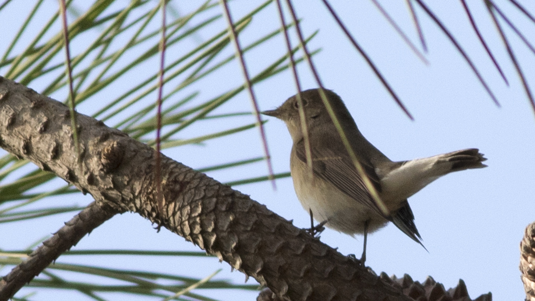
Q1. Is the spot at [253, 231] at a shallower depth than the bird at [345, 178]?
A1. Yes

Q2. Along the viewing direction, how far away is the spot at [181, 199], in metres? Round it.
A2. It's 0.25 m away.

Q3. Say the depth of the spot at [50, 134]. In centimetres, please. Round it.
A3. That's 26 cm.

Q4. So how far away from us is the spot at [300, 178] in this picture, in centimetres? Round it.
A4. About 44 cm.

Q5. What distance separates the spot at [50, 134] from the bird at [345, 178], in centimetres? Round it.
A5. Somewhere around 19 cm.

